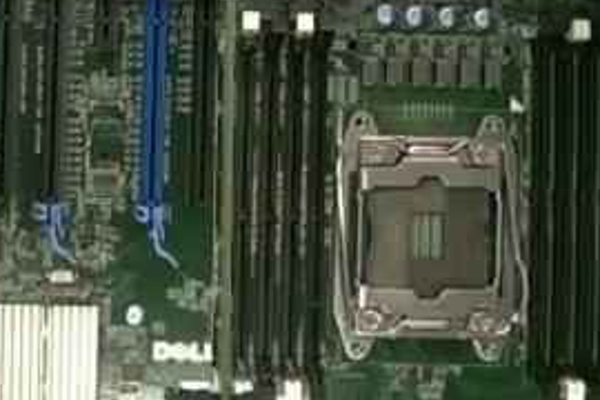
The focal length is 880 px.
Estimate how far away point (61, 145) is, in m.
0.366
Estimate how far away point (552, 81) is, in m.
0.373
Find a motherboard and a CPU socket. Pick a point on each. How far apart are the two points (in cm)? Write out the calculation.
Motherboard: pixel (287, 132), depth ≈ 36.7 cm
CPU socket: pixel (427, 238), depth ≈ 37.0 cm
Gap across the image ≈ 7.5 cm
Depth gap = 37.0 - 36.7 = 0.3 cm
Total distance = sqrt(gap across the image^2 + depth gap^2) = sqrt(7.5^2 + 0.3^2) = 7.5 cm
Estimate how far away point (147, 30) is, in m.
0.363
